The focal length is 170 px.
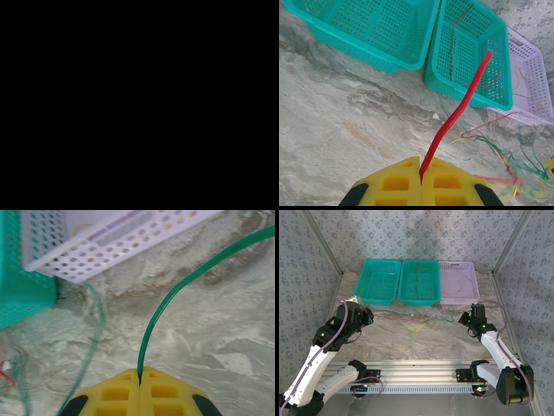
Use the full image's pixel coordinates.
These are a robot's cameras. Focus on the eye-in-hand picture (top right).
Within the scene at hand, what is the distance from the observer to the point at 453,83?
0.377 metres

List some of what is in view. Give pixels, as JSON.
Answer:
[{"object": "red cable", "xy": [459, 111]}]

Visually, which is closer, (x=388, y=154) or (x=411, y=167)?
(x=411, y=167)

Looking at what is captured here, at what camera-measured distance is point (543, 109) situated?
24.25 inches

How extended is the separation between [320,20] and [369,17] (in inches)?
7.81

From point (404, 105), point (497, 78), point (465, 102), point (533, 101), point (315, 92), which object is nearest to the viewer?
point (465, 102)

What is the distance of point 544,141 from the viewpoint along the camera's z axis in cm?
65.8

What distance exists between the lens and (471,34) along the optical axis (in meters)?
0.625

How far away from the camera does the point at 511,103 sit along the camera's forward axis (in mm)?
454

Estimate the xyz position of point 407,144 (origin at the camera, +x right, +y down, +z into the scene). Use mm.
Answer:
(-27, 97, 396)

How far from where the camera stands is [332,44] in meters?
0.365

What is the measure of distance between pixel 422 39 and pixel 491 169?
411 millimetres

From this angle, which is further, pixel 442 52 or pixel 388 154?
pixel 442 52

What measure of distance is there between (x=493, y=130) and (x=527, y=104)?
0.247m

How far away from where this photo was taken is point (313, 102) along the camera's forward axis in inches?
13.08

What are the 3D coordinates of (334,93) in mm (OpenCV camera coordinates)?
(-179, -22, 355)

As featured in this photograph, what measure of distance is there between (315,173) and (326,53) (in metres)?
0.251

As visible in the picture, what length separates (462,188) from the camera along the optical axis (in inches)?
2.41
